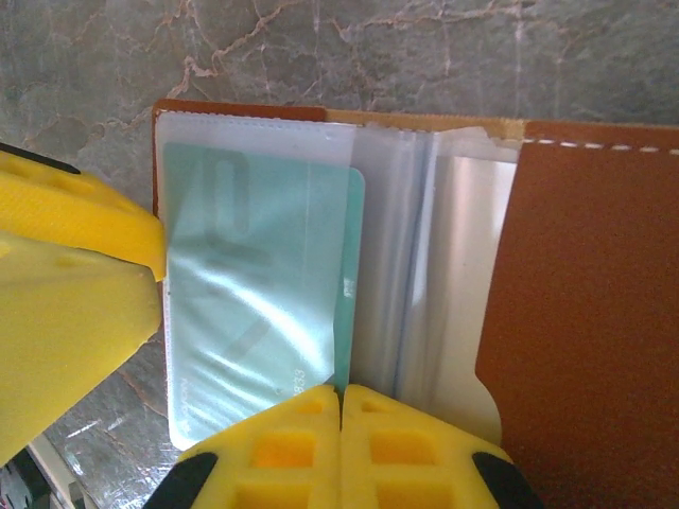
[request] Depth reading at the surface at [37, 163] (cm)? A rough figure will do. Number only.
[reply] 11
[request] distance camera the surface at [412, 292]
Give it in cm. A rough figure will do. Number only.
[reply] 8
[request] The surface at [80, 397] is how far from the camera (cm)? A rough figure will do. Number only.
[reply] 7
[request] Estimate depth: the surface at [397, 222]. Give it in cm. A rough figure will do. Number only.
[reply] 7
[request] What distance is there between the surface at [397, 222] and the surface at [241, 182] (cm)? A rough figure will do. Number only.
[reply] 4
